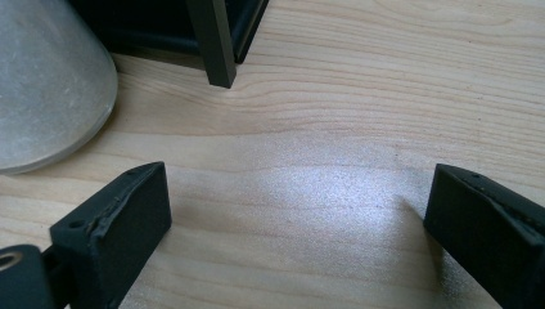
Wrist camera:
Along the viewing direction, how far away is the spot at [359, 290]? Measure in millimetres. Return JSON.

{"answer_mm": 113}

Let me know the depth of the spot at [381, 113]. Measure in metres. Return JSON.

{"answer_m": 0.150}

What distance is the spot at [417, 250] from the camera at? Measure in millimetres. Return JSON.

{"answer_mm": 119}

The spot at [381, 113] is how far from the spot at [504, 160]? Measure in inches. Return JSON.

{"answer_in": 2.5}

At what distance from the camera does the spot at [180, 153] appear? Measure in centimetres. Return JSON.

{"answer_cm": 13.9}

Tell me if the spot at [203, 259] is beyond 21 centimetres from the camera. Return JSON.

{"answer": false}

